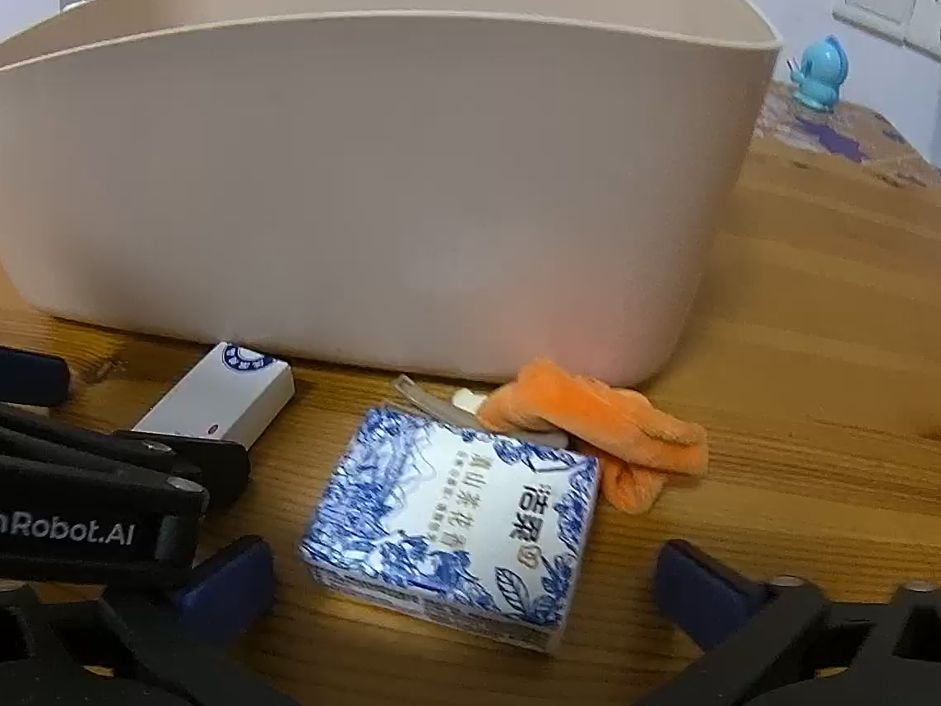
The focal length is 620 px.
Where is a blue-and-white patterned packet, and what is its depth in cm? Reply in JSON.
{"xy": [456, 526], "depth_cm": 14.0}
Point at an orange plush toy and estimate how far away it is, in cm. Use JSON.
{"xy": [600, 427], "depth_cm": 14.7}
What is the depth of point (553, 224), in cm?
13.9
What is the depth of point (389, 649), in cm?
14.0
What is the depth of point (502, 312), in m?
0.16
